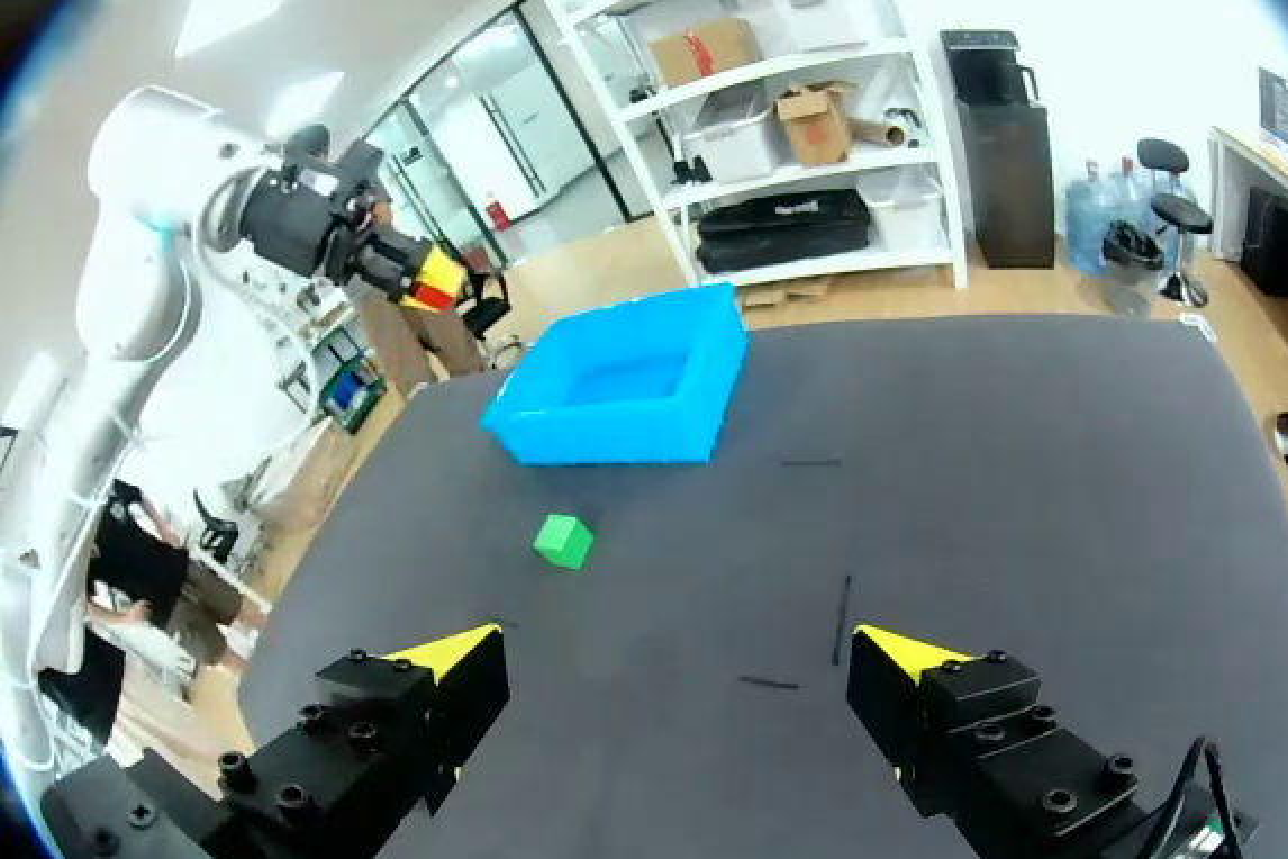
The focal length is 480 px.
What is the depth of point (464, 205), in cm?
334.9
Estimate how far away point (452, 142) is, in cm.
295.6
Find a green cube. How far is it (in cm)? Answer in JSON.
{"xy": [563, 540], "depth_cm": 35.1}
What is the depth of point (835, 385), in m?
0.389
